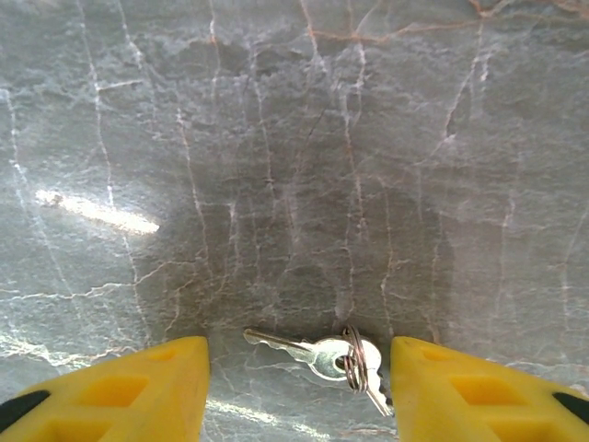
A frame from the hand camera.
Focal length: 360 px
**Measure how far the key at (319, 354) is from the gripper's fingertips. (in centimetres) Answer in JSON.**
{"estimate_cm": 0.5}

